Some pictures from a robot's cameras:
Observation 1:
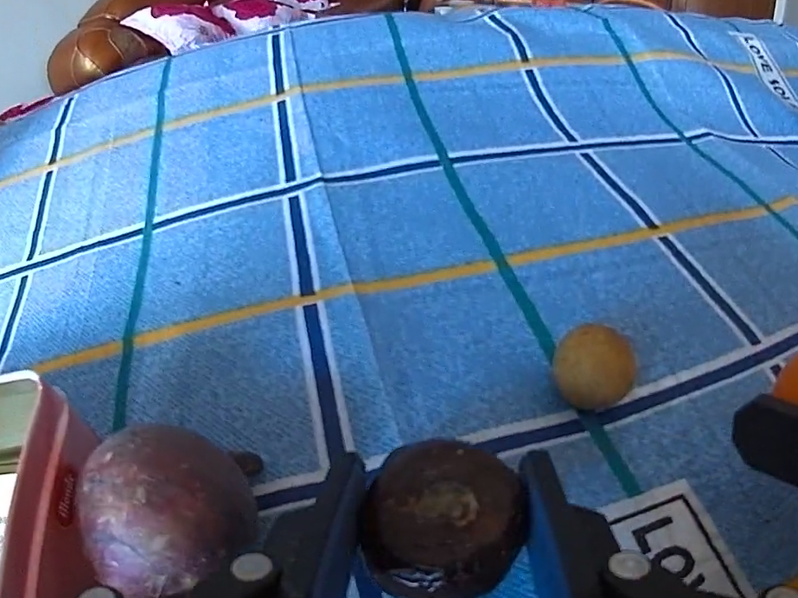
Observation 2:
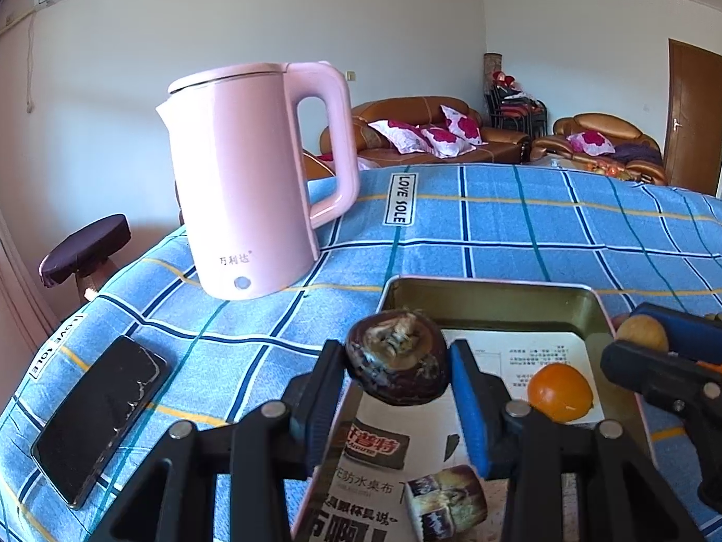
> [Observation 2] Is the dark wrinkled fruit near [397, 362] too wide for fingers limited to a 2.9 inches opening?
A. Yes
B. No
B.
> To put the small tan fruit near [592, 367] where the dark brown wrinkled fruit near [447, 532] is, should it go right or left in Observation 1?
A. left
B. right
A.
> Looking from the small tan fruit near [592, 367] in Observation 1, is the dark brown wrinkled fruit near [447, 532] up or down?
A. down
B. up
A.
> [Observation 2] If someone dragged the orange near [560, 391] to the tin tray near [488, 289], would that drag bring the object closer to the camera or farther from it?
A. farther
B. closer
A.
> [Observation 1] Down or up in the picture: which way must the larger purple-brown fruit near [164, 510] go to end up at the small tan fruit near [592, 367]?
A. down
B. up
B.
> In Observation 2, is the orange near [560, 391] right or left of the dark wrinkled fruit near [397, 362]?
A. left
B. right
B.
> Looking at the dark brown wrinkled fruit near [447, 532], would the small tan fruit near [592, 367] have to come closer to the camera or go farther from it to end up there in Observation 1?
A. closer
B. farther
A.
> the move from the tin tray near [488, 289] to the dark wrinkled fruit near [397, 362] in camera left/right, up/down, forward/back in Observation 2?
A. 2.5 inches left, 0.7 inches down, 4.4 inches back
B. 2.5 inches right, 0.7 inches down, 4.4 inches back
A.
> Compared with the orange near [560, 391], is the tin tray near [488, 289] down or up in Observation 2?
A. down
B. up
B.
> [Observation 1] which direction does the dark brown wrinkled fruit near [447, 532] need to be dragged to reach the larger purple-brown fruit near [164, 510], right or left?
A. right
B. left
B.
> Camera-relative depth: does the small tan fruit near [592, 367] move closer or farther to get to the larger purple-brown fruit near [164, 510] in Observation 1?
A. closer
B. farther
A.
